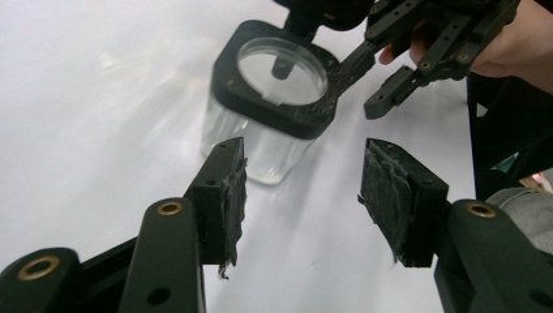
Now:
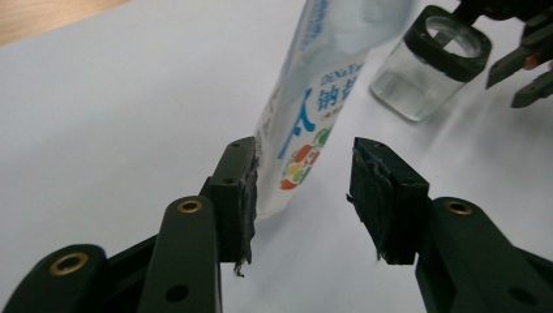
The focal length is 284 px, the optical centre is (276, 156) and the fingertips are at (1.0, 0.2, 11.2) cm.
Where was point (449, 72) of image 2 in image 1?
[290, 131]
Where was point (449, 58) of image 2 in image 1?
[279, 113]
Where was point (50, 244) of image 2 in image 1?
out of view
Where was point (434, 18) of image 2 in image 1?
[259, 41]
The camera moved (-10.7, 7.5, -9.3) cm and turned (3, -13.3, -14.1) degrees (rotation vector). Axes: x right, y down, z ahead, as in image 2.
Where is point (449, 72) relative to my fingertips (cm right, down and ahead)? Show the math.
Same point in image 1: (290, 131)
Lens distortion: small
Without the rotation = (290, 131) rotated by (-3, 13.3, 14.1) degrees = (361, 158)
Shift in x = 361 - 449 = -88 px
Pixels from centre = 361 - 276 = 85 px
Depth = (focal length * move right - pixels from centre * move ahead) / shift = (284 * (-10.7) - 85 * (-9.3)) / (-88) = (-3038.8 - (-790.5)) / (-88) = -2248.3 / (-88) = 25.5 cm
Right of the camera ~ 15.6 cm
Down from the camera ~ -7.7 cm
Offset = (right, down, depth) - fingertips = (15.6, -7.7, 25.5) - (1.0, 0.2, 11.2) = (14.6, -7.9, 14.3) cm
Is that point where the fingertips would close? no
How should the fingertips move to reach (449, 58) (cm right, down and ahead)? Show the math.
Same point in image 1: (279, 113)
Lens distortion: small
Without the rotation = (279, 113) rotated by (-3, 13.3, 14.1) degrees = (354, 137)
Shift in x = 354 - 449 = -95 px
Pixels from centre = 354 - 276 = 78 px
Depth = (focal length * move right - pixels from centre * move ahead) / shift = (284 * (-10.7) - 78 * (-9.3)) / (-95) = (-3038.8 - (-725.4)) / (-95) = -2313.4 / (-95) = 24.4 cm
Right of the camera ~ 15.0 cm
Down from the camera ~ -8.6 cm
Offset = (right, down, depth) - fingertips = (15.0, -8.6, 24.4) - (1.0, 0.2, 11.2) = (14.0, -8.8, 13.2) cm
Is that point where the fingertips would close? no
